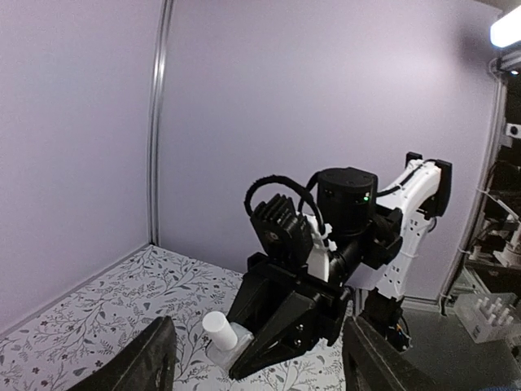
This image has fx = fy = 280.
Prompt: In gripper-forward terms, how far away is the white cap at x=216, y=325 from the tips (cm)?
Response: 4.4

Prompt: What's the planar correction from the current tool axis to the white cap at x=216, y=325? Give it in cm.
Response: left by 2.6, down by 5.5

